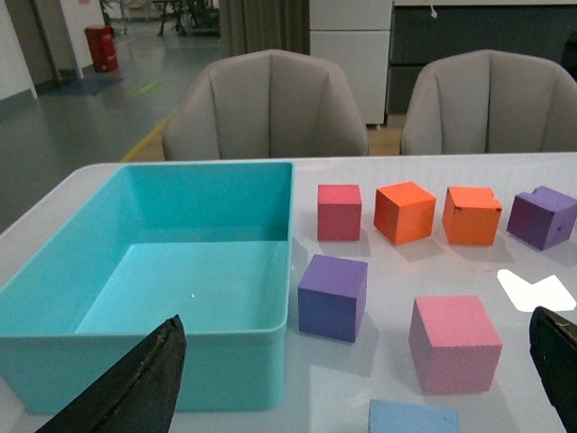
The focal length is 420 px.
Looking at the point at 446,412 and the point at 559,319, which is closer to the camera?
the point at 559,319

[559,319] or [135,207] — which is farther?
[135,207]

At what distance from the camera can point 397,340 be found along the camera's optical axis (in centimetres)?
42.9

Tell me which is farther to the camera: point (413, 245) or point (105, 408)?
point (413, 245)

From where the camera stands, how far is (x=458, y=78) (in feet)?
3.480

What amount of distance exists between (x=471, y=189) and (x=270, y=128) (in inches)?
26.15

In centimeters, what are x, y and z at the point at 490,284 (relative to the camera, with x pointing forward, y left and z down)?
(50.0, -24.5, 8.3)

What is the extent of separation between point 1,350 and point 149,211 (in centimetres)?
32.9

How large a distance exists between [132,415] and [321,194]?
534 mm

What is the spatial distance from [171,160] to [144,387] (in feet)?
3.325

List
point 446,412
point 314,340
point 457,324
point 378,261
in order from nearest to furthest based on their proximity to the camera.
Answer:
point 446,412 < point 457,324 < point 314,340 < point 378,261

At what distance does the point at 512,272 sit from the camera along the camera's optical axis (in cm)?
51.9

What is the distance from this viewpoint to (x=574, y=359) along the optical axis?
0.080 meters

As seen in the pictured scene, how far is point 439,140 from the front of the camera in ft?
3.493

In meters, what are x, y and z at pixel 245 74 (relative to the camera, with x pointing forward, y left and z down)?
(1.106, 0.110, -0.367)

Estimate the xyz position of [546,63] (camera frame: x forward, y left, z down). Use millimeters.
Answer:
(1027, -646, -384)

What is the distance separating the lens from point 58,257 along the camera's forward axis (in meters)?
0.437

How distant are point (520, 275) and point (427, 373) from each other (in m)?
0.239

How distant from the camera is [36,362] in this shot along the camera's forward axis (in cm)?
33.0

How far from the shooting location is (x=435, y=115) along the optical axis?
105.4 centimetres

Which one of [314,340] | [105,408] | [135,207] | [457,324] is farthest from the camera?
[135,207]

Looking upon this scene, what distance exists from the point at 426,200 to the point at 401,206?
40 millimetres

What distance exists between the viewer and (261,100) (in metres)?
1.121
